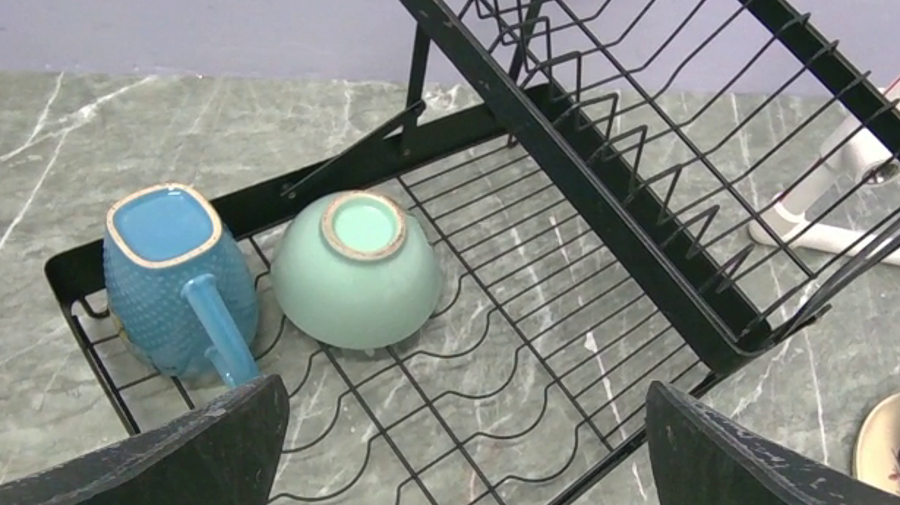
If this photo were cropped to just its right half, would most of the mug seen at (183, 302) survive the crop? no
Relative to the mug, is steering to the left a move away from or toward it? toward
